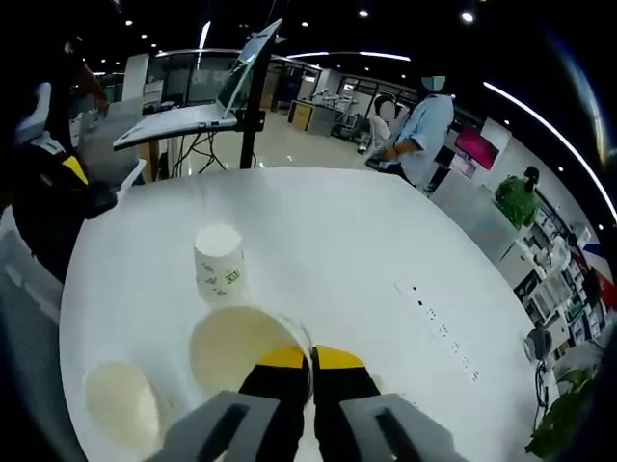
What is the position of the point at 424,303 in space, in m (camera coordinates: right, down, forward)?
(0.221, 0.110, 0.335)

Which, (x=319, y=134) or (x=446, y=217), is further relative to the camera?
(x=319, y=134)

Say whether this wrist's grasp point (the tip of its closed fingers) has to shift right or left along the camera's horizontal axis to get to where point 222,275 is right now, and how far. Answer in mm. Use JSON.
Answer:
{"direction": "left", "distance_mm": 105}

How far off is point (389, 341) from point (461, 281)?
340mm

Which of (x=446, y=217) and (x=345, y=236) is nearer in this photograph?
(x=345, y=236)

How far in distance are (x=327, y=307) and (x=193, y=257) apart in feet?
0.70

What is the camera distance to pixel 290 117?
4.38 m

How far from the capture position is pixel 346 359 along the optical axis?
0.09m

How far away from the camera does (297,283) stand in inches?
11.60

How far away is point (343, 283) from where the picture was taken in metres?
0.32

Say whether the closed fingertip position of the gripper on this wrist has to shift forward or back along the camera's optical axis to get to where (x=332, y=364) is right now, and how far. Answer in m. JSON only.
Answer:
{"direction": "back", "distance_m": 0.038}

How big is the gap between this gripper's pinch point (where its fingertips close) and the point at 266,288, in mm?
163

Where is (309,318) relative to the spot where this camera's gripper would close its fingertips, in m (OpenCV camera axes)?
(-0.010, 0.040, 0.131)

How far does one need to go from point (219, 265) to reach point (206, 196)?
26.0cm

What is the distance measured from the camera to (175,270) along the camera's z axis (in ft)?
0.81

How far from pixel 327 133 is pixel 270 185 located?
466.4cm

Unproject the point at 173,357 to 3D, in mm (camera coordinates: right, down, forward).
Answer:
(-153, 125, 165)

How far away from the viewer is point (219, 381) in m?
0.11

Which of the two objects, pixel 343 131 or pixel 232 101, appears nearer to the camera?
pixel 232 101

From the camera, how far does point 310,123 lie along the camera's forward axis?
157.44 inches

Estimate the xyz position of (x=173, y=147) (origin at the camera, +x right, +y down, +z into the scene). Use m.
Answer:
(-1.169, -0.851, 1.307)

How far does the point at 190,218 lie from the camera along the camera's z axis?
0.33 metres

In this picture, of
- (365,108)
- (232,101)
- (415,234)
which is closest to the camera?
(232,101)

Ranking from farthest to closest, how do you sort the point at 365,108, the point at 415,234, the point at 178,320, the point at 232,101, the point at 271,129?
the point at 365,108
the point at 271,129
the point at 415,234
the point at 232,101
the point at 178,320

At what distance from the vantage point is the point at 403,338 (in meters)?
0.27

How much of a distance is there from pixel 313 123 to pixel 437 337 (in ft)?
15.68

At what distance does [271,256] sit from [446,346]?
35.2 cm
